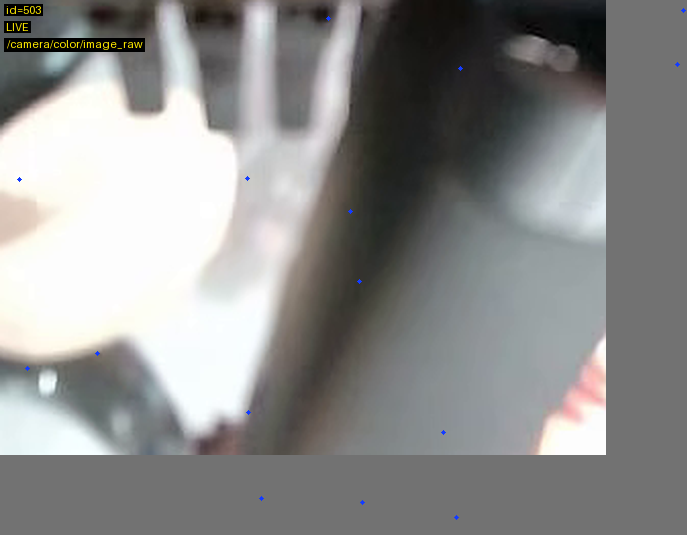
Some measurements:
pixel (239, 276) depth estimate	54.1 cm.
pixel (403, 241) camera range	6.2 cm.
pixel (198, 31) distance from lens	11.3 cm.
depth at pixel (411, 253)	6.2 cm.
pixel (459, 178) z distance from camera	5.6 cm.
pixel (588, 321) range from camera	6.5 cm.
